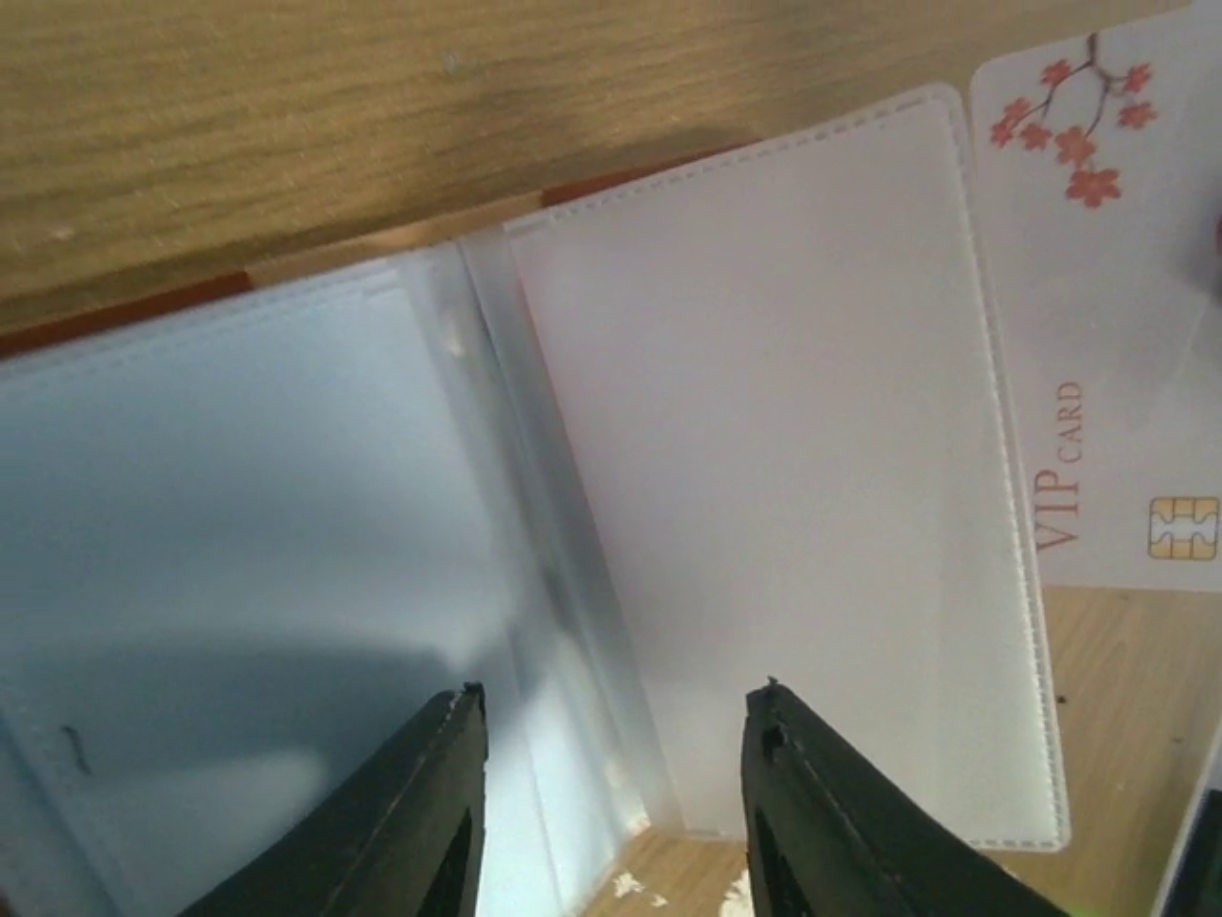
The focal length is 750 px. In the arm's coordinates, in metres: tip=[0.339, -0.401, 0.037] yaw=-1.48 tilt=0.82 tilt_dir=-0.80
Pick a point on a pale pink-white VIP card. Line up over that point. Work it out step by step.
Pale pink-white VIP card: pixel (1096, 128)
Where the gripper would land: (526, 702)
Gap right in the picture ≈ 0.050 m
Gap up in the picture ≈ 0.078 m
Picture right, in the arm's axes = (cos(yaw), sin(yaw)) = (cos(-1.48), sin(-1.48)) = (0.091, -0.996)
Picture up, in the arm's axes = (-sin(yaw), cos(yaw)) = (0.996, 0.091)
Move = gap right × picture right + gap up × picture up = 0.050 × (0.091, -0.996) + 0.078 × (0.996, 0.091) = (0.082, -0.043) m
Goal = tip + move = (0.339, -0.401) + (0.082, -0.043) = (0.421, -0.444) m
Length of the move = √(0.082² + (-0.043)²) = 0.093 m
Lined up to begin with (within 0.02 m)? 0.093 ≥ 0.02, so no
